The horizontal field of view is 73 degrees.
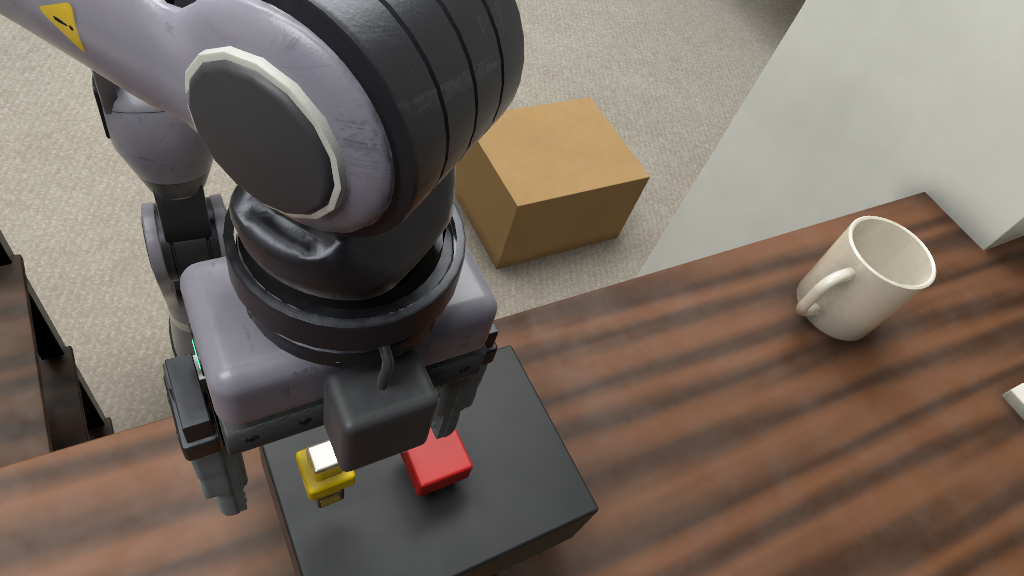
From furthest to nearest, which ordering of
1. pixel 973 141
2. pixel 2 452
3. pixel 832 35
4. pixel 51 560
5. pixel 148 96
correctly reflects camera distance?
pixel 832 35 → pixel 973 141 → pixel 2 452 → pixel 51 560 → pixel 148 96

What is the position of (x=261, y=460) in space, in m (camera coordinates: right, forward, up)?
(-0.166, 0.455, -0.114)

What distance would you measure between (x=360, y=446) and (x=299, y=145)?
0.387 feet

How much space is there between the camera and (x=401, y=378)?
0.219 m

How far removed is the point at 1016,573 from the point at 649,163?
1.494 m

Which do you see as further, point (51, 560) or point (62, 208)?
point (62, 208)

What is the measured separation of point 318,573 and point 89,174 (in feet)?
4.725

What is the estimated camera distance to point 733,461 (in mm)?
573

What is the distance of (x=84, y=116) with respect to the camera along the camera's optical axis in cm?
158.8

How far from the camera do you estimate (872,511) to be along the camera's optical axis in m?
0.575

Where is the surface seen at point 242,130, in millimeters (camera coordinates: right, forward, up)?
(-52, 133, 31)

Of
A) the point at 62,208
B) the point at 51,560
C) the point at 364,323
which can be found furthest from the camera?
the point at 62,208

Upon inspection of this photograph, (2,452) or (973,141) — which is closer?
(2,452)

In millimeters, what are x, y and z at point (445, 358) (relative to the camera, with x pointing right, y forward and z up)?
(-24, 245, -25)

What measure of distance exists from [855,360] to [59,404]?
34.14 inches

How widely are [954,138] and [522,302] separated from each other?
36.10 inches

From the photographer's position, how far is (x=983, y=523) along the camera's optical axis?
0.593m

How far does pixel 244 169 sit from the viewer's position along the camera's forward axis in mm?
142

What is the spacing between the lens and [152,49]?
5.37 inches

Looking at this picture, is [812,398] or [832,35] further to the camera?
[832,35]

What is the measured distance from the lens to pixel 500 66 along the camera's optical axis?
6.05 inches

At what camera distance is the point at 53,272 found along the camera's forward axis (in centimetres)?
134.2

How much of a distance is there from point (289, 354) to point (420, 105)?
10.5 cm
